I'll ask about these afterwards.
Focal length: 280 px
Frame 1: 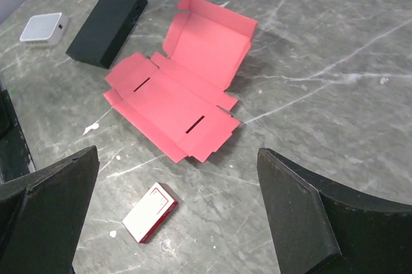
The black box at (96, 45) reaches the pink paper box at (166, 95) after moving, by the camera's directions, 5.3 inches to the right, 3.8 inches down and 3.2 inches back.
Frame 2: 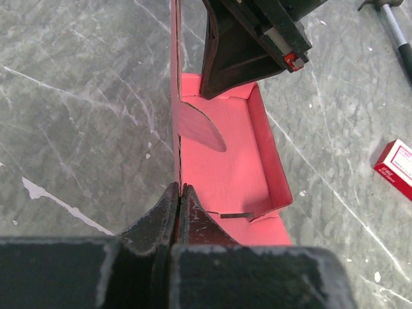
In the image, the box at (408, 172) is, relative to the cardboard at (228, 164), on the right.
